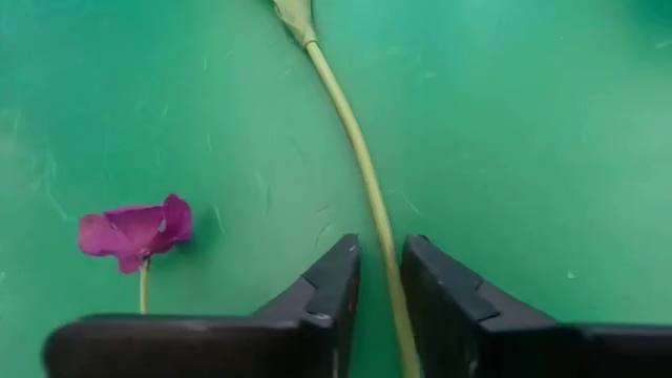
Q1. How far away does the point at x=494, y=254 sit from the point where this was shot?
1. 6.2 centimeters 2. 10.4 centimeters
A1. 2. 10.4 centimeters

Q2. How far does the point at x=234, y=95 sit from the point at x=166, y=160?
1. 3.6 centimeters 2. 2.3 centimeters
A2. 1. 3.6 centimeters

Q3. Guess how far the point at x=360, y=148 is from the lens.
1. 12.3 centimeters 2. 17.9 centimeters 3. 8.4 centimeters 4. 26.2 centimeters
A3. 1. 12.3 centimeters

Q4. What's the as-the-crow-flies distance from the point at x=64, y=162 to the point at x=360, y=148?
1. 20.2 centimeters 2. 11.7 centimeters 3. 59.8 centimeters 4. 34.8 centimeters
A4. 2. 11.7 centimeters

Q5. Are the camera and the point at x=166, y=160 separated by more than 30 centimeters?
1. Yes 2. No
A5. 2. No

Q6. Find the depth of the point at x=591, y=289.
1. 45.7 centimeters 2. 9.8 centimeters 3. 21.2 centimeters 4. 98.5 centimeters
A6. 2. 9.8 centimeters

